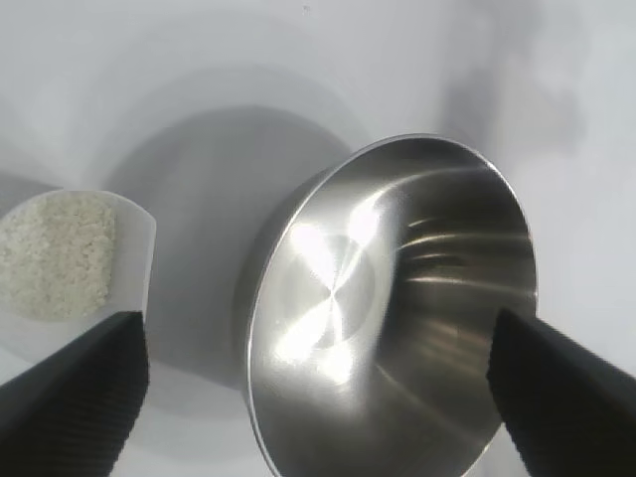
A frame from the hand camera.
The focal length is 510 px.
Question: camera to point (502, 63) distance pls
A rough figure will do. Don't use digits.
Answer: Forty-three centimetres

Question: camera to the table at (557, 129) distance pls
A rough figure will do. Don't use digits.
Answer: Forty-seven centimetres

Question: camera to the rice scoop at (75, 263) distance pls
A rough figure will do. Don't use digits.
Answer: Twenty-six centimetres

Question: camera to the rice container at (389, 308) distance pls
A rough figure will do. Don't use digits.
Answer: Thirty-six centimetres

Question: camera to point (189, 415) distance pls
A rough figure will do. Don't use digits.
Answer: Thirty-one centimetres

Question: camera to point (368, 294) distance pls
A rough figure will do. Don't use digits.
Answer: Thirty-five centimetres

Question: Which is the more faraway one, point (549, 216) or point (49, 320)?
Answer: Point (549, 216)

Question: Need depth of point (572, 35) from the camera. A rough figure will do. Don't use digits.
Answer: Forty-seven centimetres

